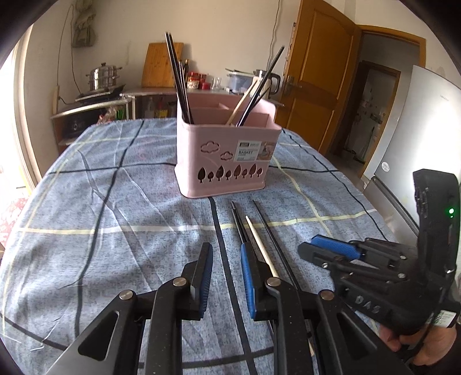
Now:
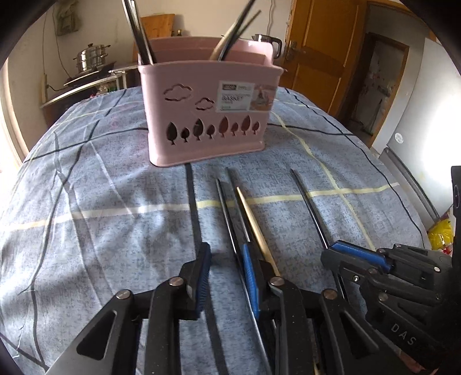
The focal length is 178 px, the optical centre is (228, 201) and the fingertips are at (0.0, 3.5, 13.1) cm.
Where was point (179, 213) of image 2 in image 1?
[208, 231]
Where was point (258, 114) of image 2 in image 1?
[261, 163]
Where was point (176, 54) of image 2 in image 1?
[206, 112]
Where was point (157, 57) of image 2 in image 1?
[193, 116]
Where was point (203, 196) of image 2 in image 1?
[224, 221]
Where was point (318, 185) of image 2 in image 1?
[303, 214]
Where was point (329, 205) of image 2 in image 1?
[311, 228]
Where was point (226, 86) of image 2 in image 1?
[242, 144]
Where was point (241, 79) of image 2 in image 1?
[253, 138]
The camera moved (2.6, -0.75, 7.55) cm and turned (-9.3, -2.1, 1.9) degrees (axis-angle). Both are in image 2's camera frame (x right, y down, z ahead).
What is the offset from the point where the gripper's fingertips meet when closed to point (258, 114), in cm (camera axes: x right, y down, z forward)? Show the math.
Match in image 1: (261, 163)
Lens distortion: too large to triangulate
Depth ≈ 18.3 cm
Right of the camera ≈ 3.4 cm
Down from the camera ≈ -9.9 cm
Offset = (right, down, depth) - fingertips = (3.4, -9.9, 18.3) - (0.0, 3.5, 13.1) = (3.4, -13.4, 5.2) cm
Between the fingers? no
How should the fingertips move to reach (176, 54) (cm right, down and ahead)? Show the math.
Match in image 1: (206, 112)
Lens distortion: too large to triangulate
Depth ≈ 13.0 cm
Right of the camera ≈ -5.4 cm
Down from the camera ≈ -15.3 cm
Offset = (right, down, depth) - fingertips = (-5.4, -15.3, 13.0) - (0.0, 3.5, 13.1) = (-5.4, -18.8, -0.1) cm
Between the fingers? no
